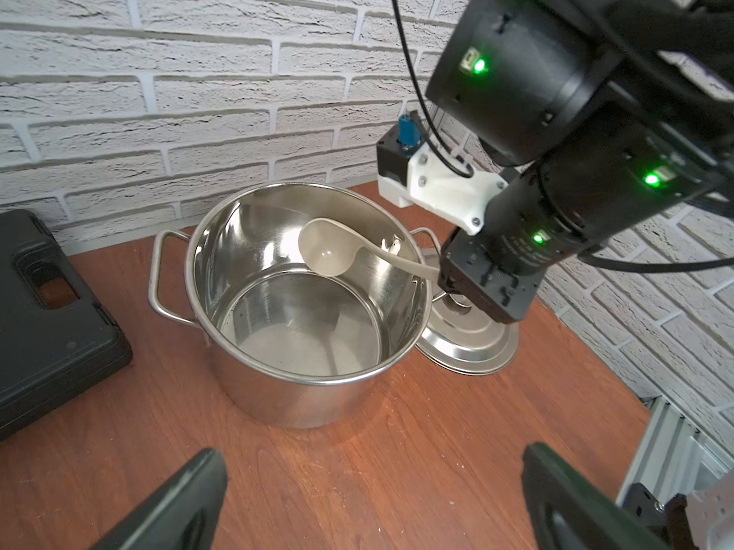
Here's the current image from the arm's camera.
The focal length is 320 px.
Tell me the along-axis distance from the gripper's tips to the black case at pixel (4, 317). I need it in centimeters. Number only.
20.8

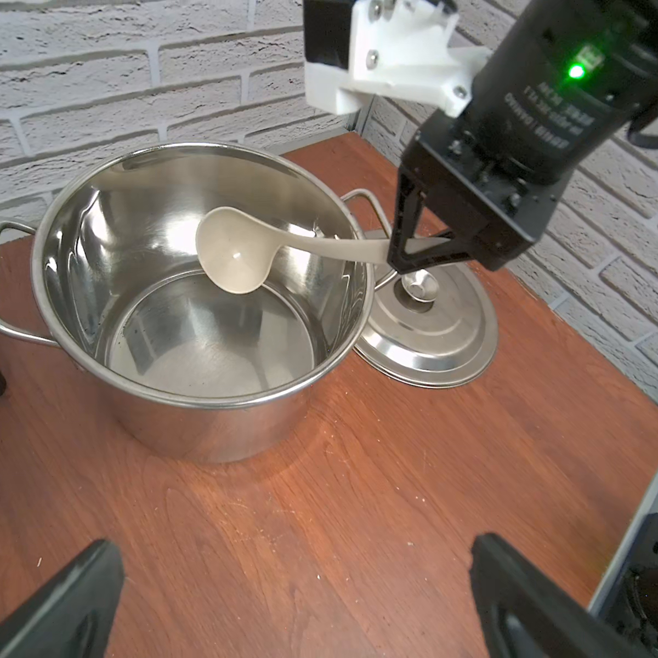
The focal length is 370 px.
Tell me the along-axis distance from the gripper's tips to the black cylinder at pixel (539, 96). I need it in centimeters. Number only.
10.4

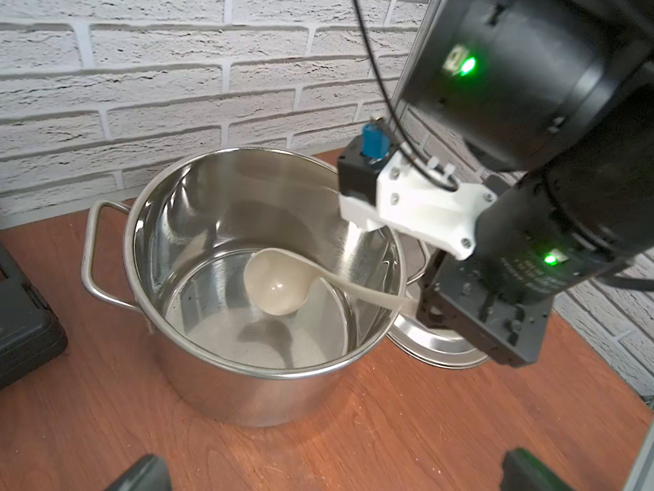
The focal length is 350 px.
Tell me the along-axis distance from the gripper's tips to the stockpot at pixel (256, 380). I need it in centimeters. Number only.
14.6

